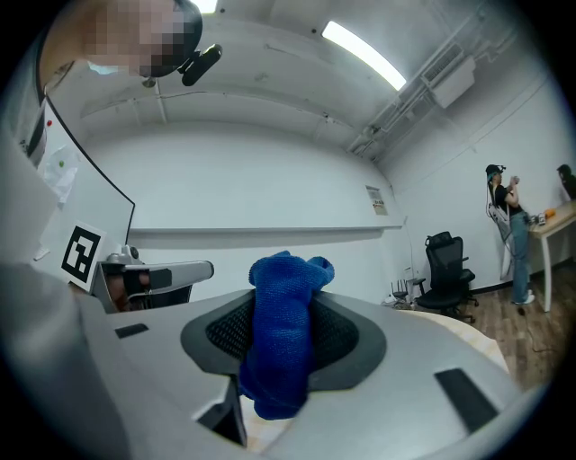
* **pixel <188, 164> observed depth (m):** 1.2
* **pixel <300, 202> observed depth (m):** 1.5
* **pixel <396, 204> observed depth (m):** 2.2
